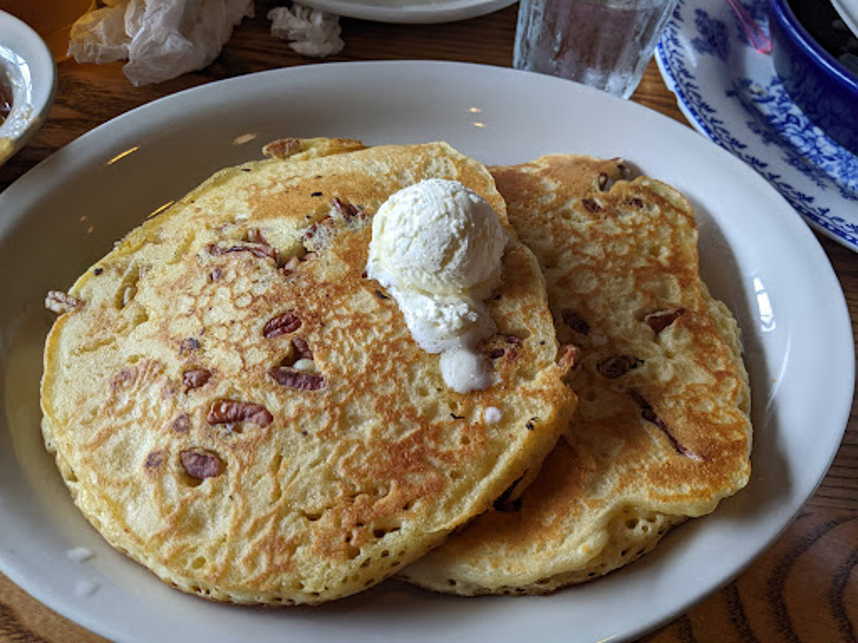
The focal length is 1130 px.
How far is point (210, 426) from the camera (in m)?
0.33
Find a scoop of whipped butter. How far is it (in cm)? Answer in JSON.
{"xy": [441, 272], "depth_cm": 34.4}
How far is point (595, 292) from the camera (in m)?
0.37
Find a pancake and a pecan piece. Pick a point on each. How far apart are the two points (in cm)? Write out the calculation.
Pancake: pixel (289, 385), depth ≈ 33.4 cm
Pecan piece: pixel (661, 426), depth ≈ 34.1 cm
Difference in the image plane ≈ 11.2 cm
Depth difference = 34.1 − 33.4 = 0.7 cm
Straight-line distance = √(difference in the image plane² + depth difference²) = √(11.2² + 0.7²) = 11.2 cm
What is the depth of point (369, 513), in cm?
31.7
